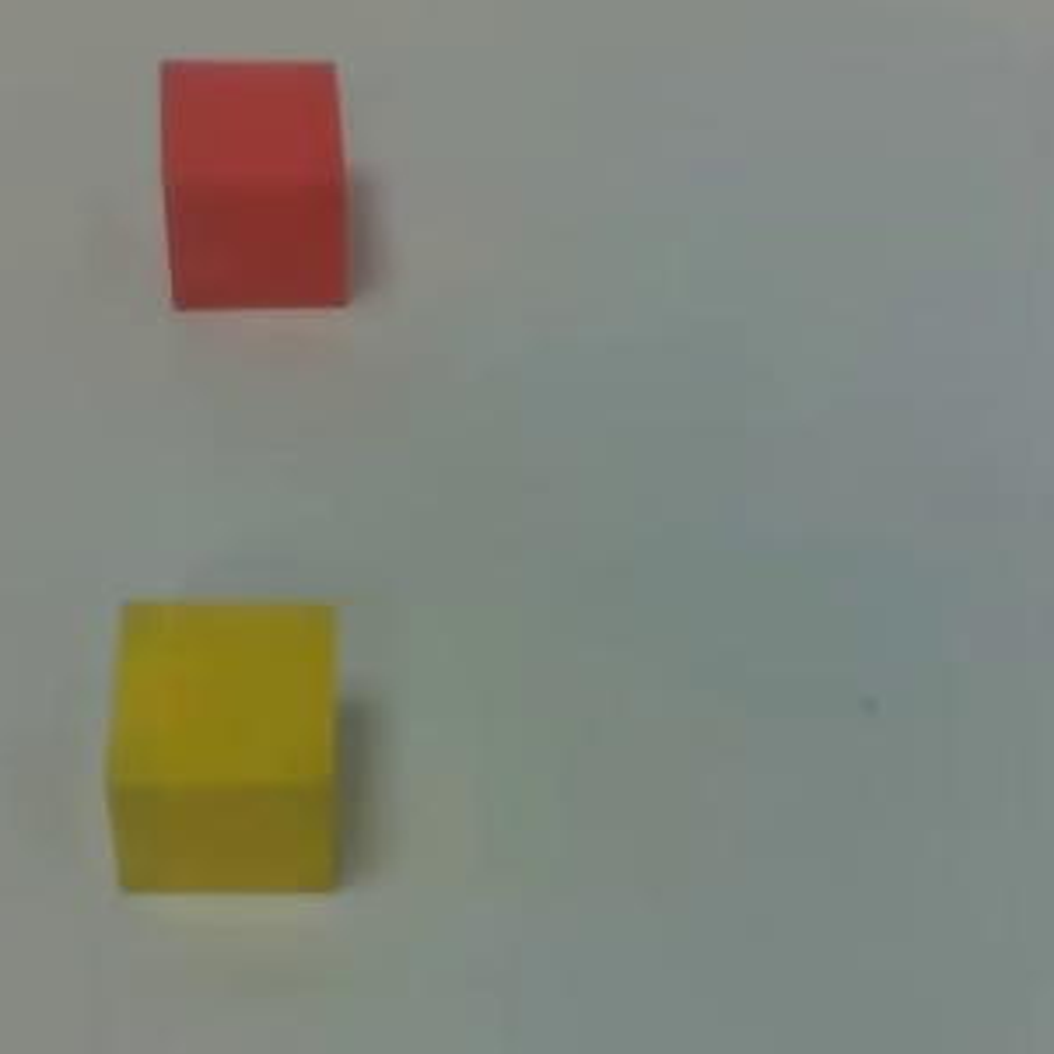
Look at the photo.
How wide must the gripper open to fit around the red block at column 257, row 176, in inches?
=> Looks like 1.6 in.
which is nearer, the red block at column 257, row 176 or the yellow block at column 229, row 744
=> I'd say the yellow block.
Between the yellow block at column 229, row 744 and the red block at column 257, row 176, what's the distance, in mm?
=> Roughly 154 mm.
